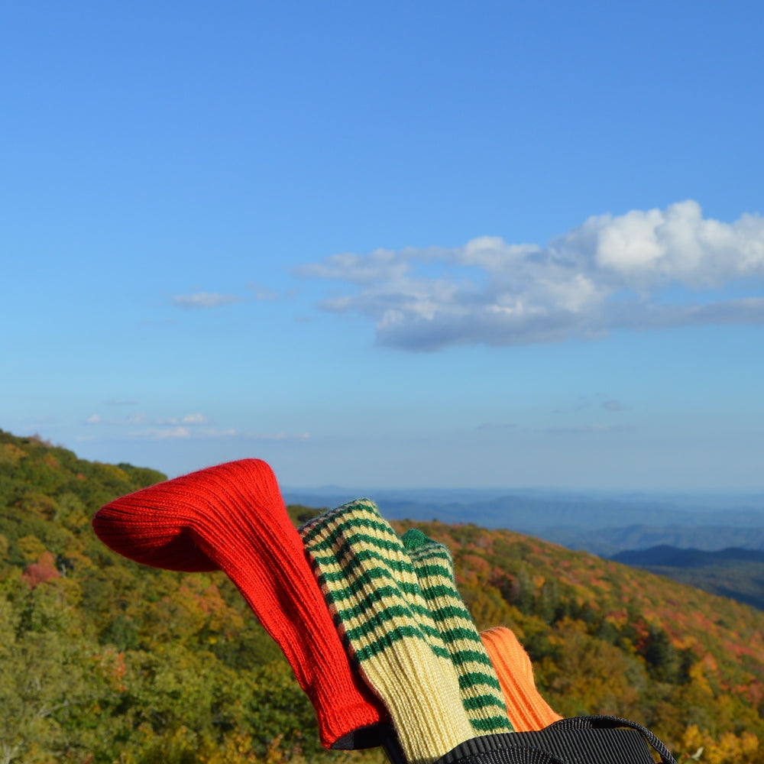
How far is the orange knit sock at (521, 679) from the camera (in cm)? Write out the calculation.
Edges: (487, 630), (541, 729)
Actual span ≈ 24.0 cm
Span in pixels = sqrt((541 - 487)^2 + (729 - 630)^2) = 113 px
Focal length ≈ 800 px
Depth = focal length * actual span / span in pixels = 800 * 24.0 / 113 = 169.9 cm
